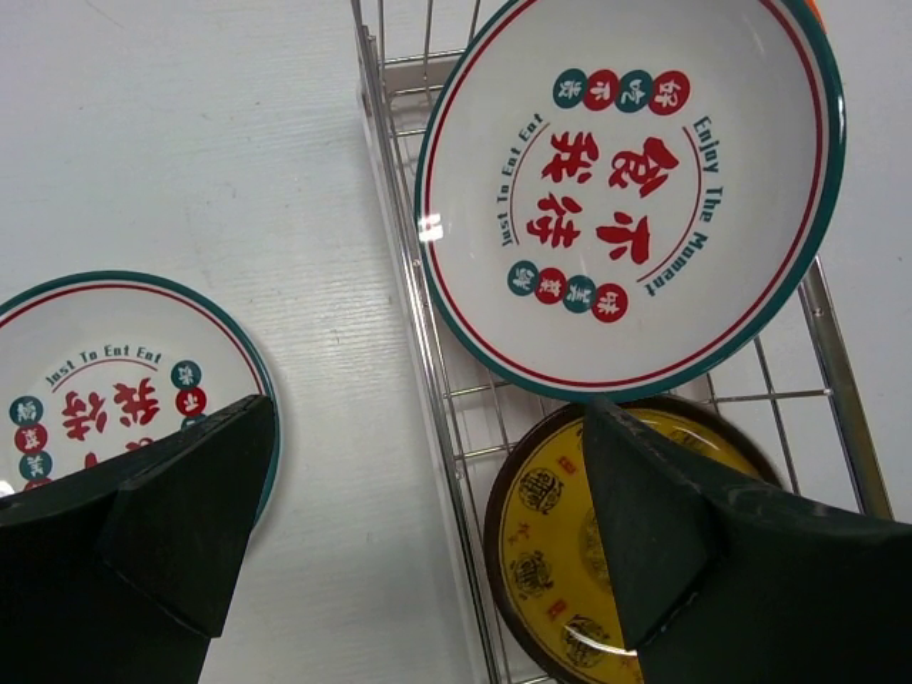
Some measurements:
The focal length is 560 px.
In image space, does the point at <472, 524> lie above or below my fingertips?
In the frame, the point at <472, 524> is below the fingertips.
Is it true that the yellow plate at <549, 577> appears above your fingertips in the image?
No.
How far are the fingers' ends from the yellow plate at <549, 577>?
Looks like 17.6 cm.
